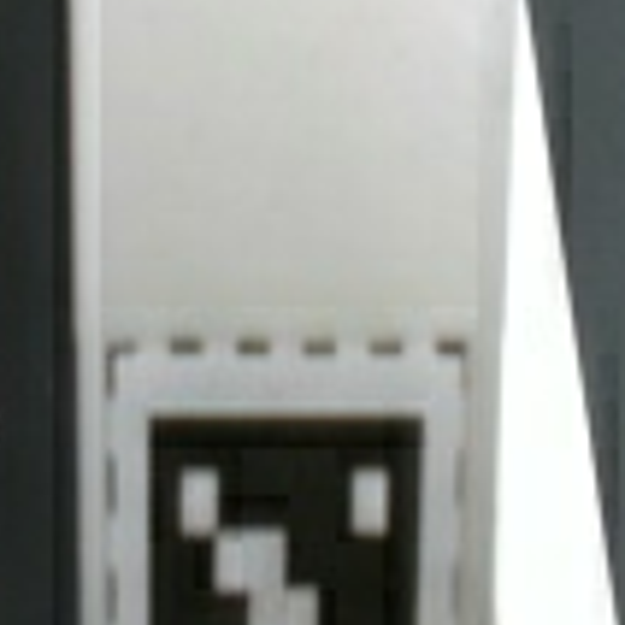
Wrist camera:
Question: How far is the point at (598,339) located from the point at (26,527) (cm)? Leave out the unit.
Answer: 11.7

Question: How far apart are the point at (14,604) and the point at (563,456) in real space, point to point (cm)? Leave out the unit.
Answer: 10.4

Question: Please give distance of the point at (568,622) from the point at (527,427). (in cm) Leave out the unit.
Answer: 2.2

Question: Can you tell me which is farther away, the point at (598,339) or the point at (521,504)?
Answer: point at (598,339)

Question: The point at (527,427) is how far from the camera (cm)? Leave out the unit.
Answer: 16.3

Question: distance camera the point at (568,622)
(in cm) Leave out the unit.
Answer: 16.9

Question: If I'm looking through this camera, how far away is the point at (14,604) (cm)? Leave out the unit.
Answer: 18.0

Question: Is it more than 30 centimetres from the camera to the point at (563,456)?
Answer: no

